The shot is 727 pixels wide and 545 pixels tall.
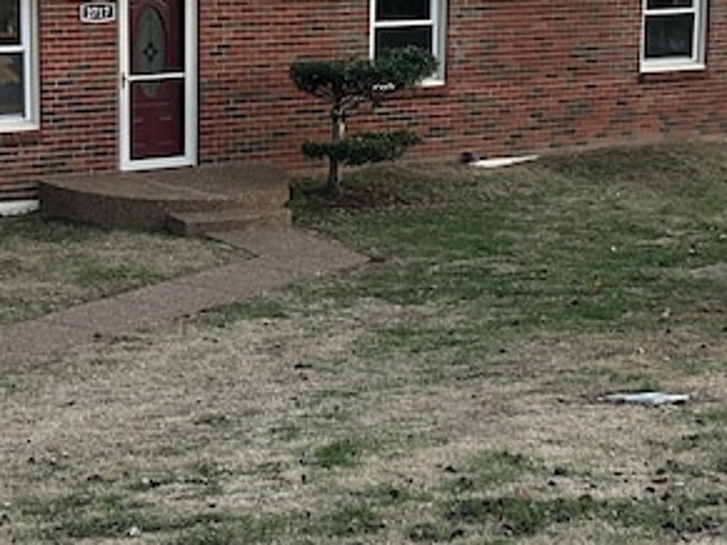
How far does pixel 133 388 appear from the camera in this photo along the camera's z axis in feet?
32.9

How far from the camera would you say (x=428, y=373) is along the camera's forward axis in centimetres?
1022

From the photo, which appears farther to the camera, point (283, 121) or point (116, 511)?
point (283, 121)

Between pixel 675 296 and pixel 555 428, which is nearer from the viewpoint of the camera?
pixel 555 428

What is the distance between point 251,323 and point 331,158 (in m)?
4.67

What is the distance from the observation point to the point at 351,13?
56.8ft

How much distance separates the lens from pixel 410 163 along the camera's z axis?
17851 mm

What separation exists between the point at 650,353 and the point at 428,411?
1.99 m

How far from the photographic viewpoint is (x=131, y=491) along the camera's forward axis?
7.98 m

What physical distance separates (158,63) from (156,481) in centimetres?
891

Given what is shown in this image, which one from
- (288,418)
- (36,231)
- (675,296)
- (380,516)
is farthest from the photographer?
(36,231)

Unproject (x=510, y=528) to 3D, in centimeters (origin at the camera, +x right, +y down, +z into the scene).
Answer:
(61, 106, 708)

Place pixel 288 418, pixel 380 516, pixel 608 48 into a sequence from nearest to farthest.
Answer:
1. pixel 380 516
2. pixel 288 418
3. pixel 608 48

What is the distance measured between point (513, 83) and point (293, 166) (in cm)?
286

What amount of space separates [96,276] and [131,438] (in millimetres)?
4435

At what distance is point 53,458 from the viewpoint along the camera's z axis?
8597 millimetres

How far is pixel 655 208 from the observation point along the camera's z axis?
16.6 metres

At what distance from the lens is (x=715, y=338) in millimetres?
11039

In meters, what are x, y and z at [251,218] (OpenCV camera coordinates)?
(-1.01, -0.48, 15.00)

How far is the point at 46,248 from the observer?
14156mm

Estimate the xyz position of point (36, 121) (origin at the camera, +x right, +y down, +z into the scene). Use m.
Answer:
(-3.13, -1.44, 15.72)

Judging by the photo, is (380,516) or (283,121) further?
(283,121)

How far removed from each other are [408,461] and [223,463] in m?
0.92
